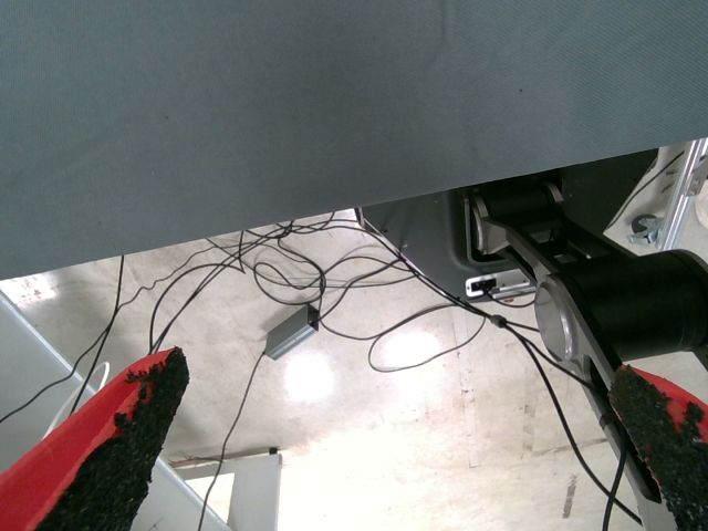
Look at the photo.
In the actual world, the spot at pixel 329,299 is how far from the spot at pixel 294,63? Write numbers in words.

four feet

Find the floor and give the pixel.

365,465

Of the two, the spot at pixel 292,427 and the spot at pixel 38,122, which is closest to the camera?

the spot at pixel 38,122

